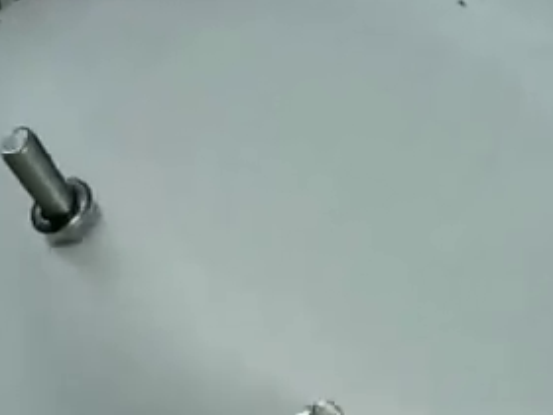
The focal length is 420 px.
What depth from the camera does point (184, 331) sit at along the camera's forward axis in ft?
0.588

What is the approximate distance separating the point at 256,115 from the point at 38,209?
0.465 feet

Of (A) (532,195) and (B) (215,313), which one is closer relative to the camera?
(B) (215,313)

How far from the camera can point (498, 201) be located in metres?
0.217

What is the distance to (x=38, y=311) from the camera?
0.611 feet

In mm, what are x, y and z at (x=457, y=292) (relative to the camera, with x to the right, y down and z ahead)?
(88, 39, 186)

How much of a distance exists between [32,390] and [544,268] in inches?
10.75

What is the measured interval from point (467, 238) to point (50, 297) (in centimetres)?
22.1

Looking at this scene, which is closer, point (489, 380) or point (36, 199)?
point (489, 380)

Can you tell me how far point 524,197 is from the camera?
0.219m

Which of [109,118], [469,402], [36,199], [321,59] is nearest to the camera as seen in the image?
[469,402]

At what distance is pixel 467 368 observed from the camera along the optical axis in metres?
0.164

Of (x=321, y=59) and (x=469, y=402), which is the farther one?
(x=321, y=59)

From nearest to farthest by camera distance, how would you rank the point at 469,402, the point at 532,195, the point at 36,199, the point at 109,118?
the point at 469,402 → the point at 36,199 → the point at 532,195 → the point at 109,118

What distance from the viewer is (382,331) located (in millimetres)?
177

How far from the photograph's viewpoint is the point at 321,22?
327 mm

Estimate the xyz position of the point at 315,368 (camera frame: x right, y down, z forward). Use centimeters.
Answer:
(1.7, 6.8, 16.8)

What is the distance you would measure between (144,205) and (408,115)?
0.562ft

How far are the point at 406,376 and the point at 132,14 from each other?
0.383m

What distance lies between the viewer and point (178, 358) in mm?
172

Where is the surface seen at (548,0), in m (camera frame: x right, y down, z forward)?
(0.344, -0.285, 0.406)

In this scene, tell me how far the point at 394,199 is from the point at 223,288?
10.2cm

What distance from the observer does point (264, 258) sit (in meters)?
0.199
